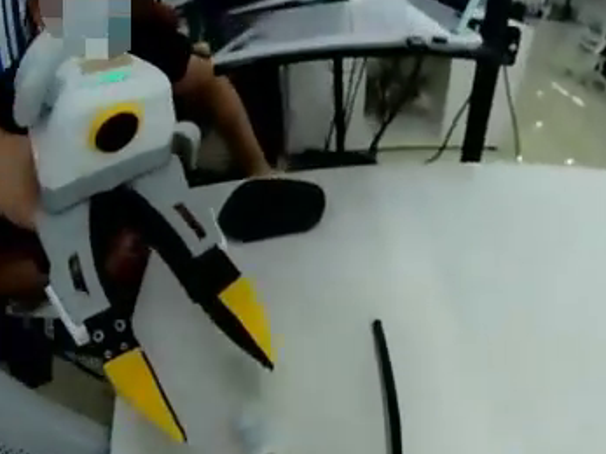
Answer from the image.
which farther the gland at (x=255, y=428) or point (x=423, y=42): point (x=423, y=42)
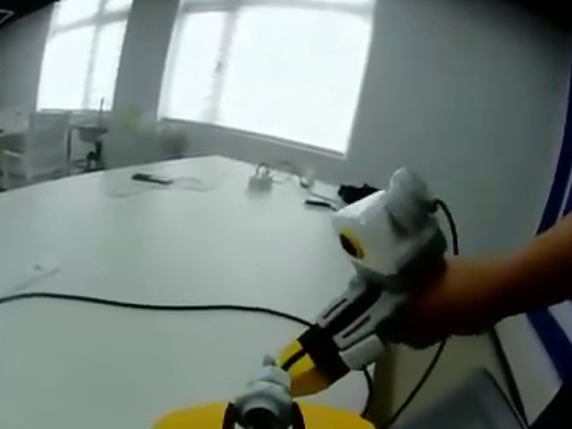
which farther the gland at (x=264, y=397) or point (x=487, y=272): point (x=487, y=272)
